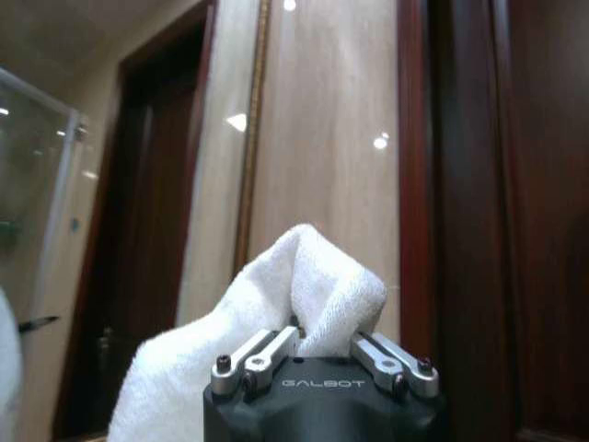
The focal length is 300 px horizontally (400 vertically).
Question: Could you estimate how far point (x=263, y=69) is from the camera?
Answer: Roughly 87.3 centimetres.

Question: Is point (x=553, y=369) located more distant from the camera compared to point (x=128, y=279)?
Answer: no

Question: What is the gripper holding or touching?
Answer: A white, fluffy cloth

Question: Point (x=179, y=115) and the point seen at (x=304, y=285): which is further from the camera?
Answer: point (x=179, y=115)

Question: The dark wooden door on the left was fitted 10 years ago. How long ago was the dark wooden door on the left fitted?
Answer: 10 years ago

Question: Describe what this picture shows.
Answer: A black and silver robot gripper is in front of a white cloth in a room with shiny beige wall panels, dark wooden doors or panels and a glass panel on the left.

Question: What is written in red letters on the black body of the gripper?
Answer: The lettering is pale, not red, and it reads GALBOT.

